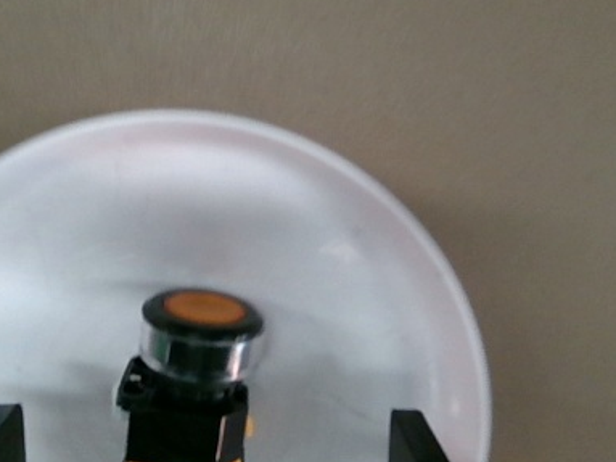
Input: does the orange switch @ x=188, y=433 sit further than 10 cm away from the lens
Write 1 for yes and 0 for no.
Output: 1
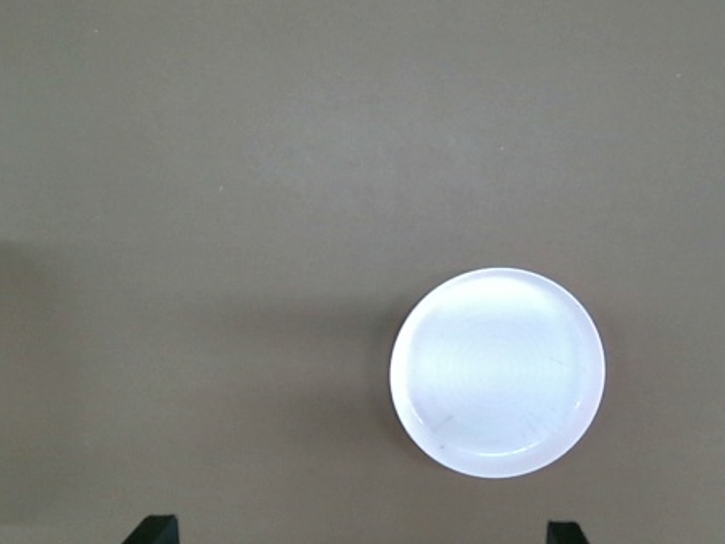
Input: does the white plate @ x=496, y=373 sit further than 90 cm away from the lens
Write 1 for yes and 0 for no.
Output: 0
